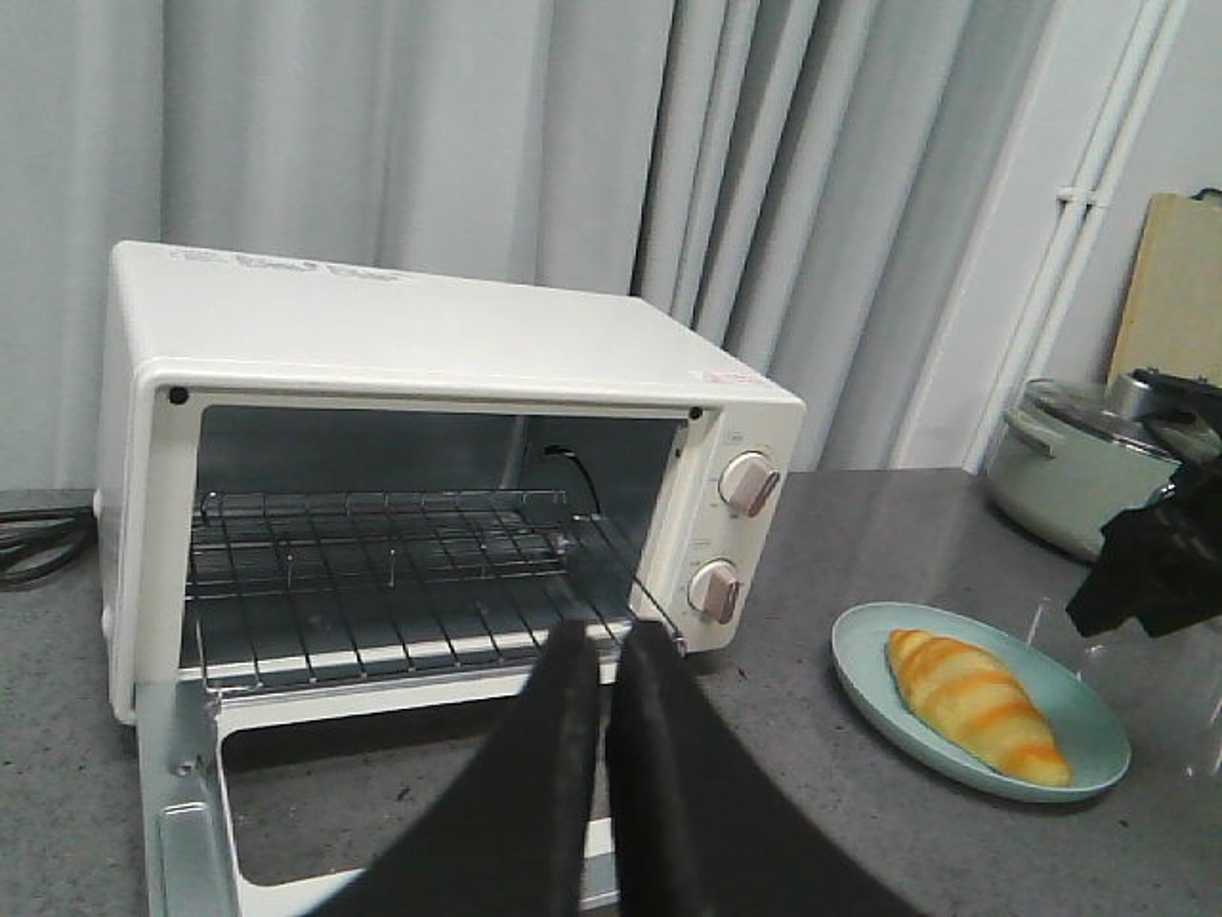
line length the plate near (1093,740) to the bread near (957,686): 12 centimetres
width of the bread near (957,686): 6 centimetres
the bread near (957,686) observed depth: 62 centimetres
